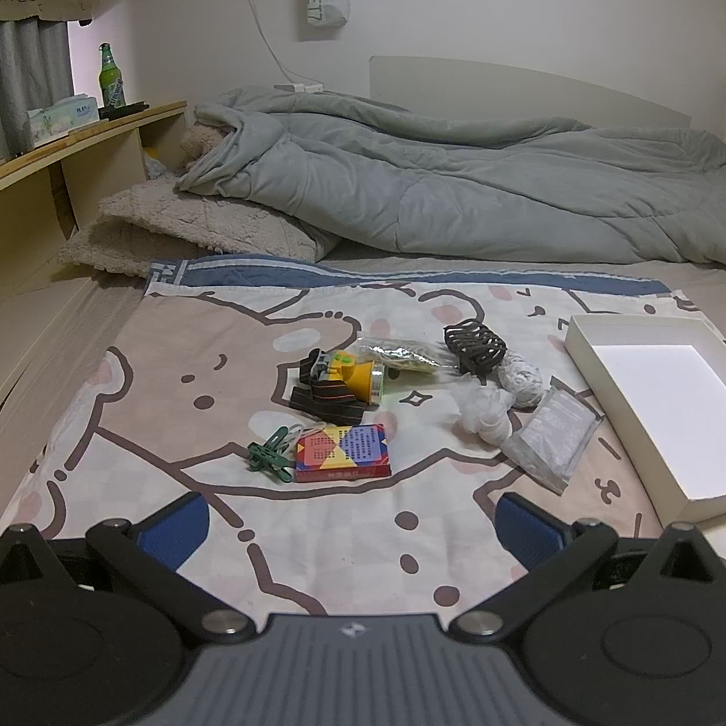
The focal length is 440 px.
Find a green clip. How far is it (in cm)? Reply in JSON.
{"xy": [268, 457], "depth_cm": 40.6}
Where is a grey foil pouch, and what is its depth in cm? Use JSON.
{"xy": [555, 436], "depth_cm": 41.0}
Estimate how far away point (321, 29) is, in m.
0.906
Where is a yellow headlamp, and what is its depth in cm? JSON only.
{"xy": [353, 378], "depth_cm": 48.1}
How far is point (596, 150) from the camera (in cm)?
90.5
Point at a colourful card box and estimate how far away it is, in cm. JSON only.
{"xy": [342, 451], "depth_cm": 41.8}
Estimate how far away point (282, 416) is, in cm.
47.6
